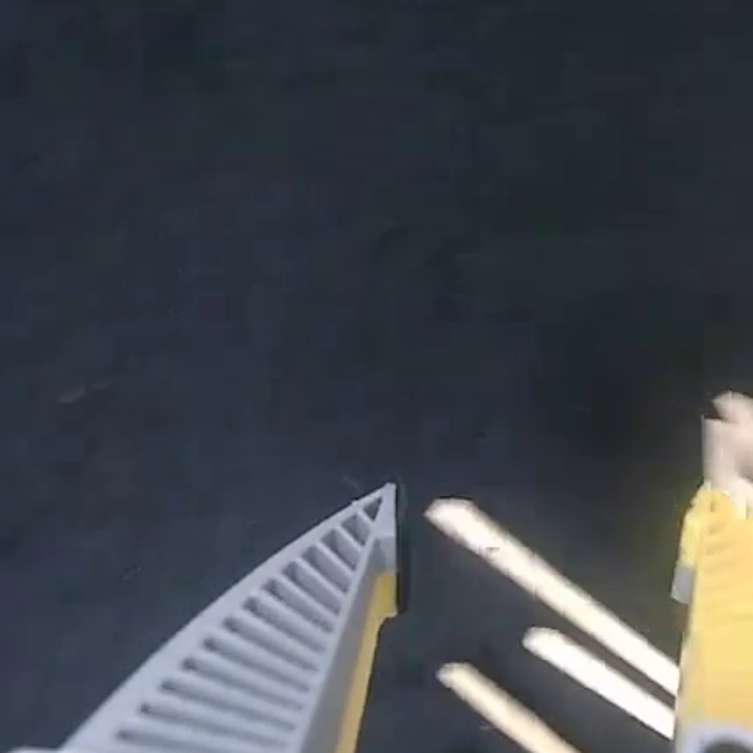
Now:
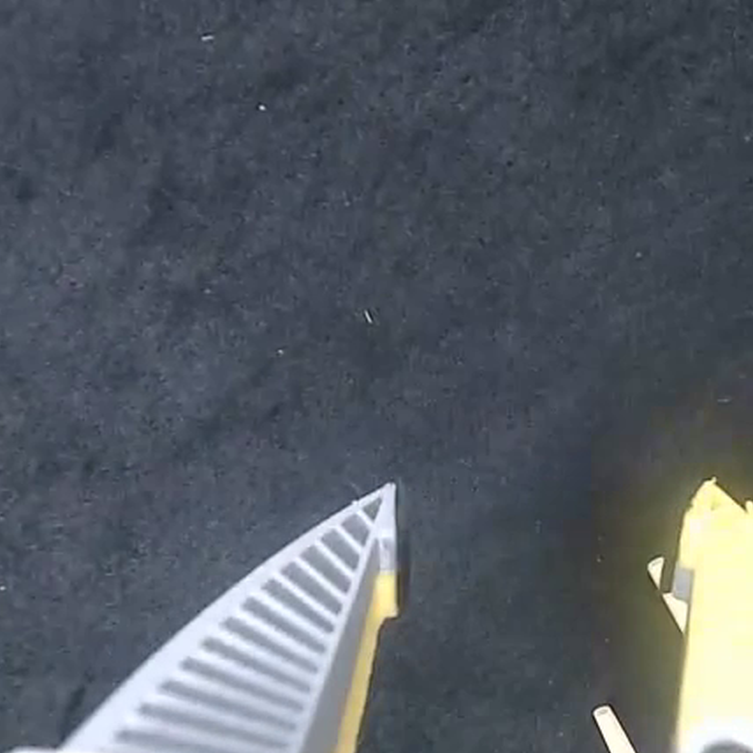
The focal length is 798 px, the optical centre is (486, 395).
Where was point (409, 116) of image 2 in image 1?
[19, 205]
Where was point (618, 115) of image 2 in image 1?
[212, 111]
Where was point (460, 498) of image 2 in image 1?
[238, 535]
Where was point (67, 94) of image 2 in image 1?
out of view
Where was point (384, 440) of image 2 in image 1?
[142, 513]
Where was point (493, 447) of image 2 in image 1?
[246, 474]
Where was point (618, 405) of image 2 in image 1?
[343, 383]
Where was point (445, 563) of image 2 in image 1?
hidden
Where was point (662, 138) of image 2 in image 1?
[264, 113]
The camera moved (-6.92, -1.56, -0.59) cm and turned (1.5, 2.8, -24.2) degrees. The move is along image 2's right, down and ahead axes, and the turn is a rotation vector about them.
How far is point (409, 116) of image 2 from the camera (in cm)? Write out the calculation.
Match in image 1: (19, 205)
Lens distortion: small
With the camera's turn undone = (19, 205) rotated by (-1.5, -2.8, 24.2) degrees = (89, 36)
Shift in x = 89 - 409 = -320 px
Pixels from centre = 89 - 486 = -397 px
Depth = (focal length · move right - pixels from centre · move ahead) / shift = (798 · (-6.92) - (-397) · (-0.59)) / (-320) = (-5522.16 - 234.23) / (-320) = -5756.39 / (-320) = 18.0 cm
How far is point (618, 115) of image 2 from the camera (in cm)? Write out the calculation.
Match in image 1: (212, 111)
Lens distortion: small
With the camera's turn undone = (212, 111) rotated by (-1.5, -2.8, 24.2) degrees = (310, 35)
Shift in x = 310 - 618 = -308 px
Pixels from centre = 310 - 486 = -176 px
Depth = (focal length · move right - pixels from centre · move ahead) / shift = (798 · (-6.92) - (-176) · (-0.59)) / (-308) = (-5522.16 - 103.84) / (-308) = -5626 / (-308) = 18.3 cm
